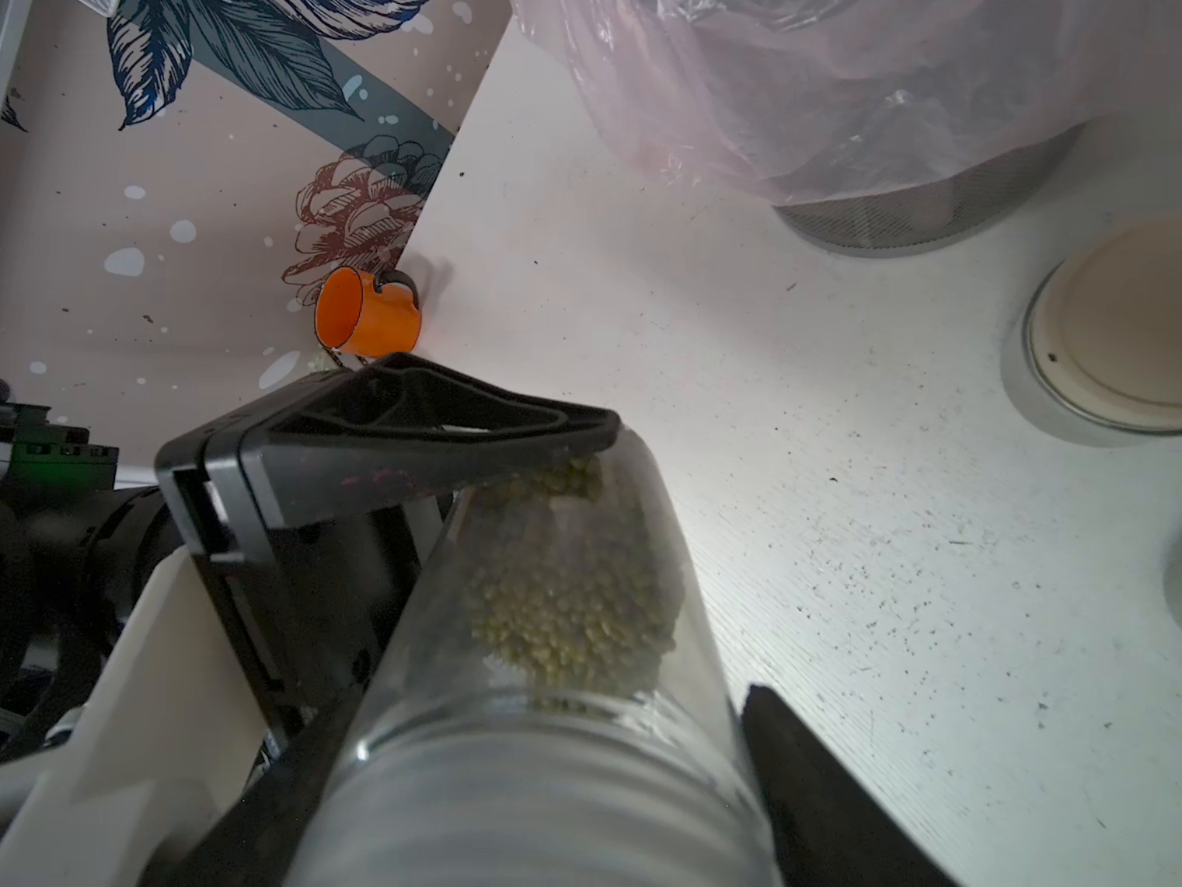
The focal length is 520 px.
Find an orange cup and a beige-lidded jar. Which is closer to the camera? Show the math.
Orange cup: pixel (371, 321), depth ≈ 55.6 cm
Beige-lidded jar: pixel (1165, 325), depth ≈ 20.1 cm
Comparison: 20.1 < 55.6
Answer: beige-lidded jar
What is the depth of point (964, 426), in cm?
32.3
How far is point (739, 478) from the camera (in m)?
0.396
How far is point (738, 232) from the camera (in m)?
0.417
